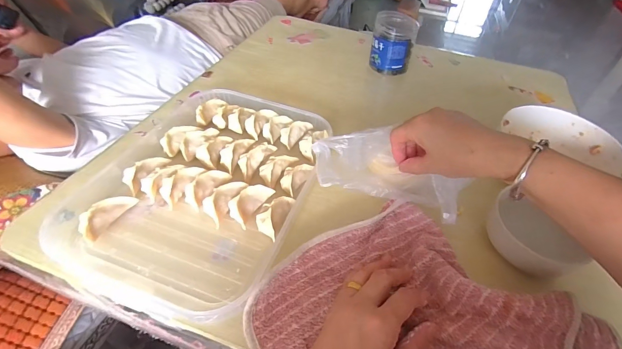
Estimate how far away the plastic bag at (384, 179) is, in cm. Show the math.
Edge pixels: (314, 143), (464, 187)
Actual size ≈ 18.6 cm
Size in the image = √((464 - 314)² + (187 - 143)²) = 156 px
Focal length ≈ 310 px
Distance = focal length × actual size / size in the image = 310 × 18.6 / 156 = 37.0 cm
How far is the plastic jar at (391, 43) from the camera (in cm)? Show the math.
Edge pixels: (400, 12), (384, 74)
Actual size ≈ 13.0 cm
Size in the image = √((400 - 384)² + (74 - 12)²) = 64 px
Distance = focal length × actual size / size in the image = 310 × 13.0 / 64 = 63.0 cm
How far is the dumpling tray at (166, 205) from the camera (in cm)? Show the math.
Edge pixels: (235, 91), (127, 307)
Actual size ≈ 30.7 cm
Size in the image = √((235 - 127)² + (307 - 91)²) = 241 px
Distance = focal length × actual size / size in the image = 310 × 30.7 / 241 = 39.5 cm
